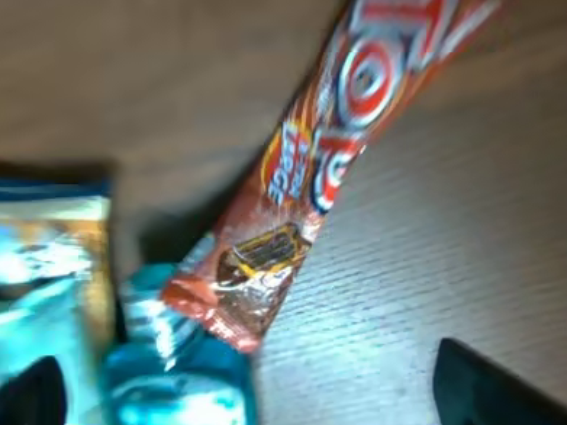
Q1. Which direction word would guide someone correctly about where the candy bar near <345, 134> is relative to the bottle near <184, 417>, right or left?
A1. right

Q2. Would moving the candy bar near <345, 134> a bit to the right, as the camera sees it, bring it sideways closer to the bottle near <184, 417>?
A2. no

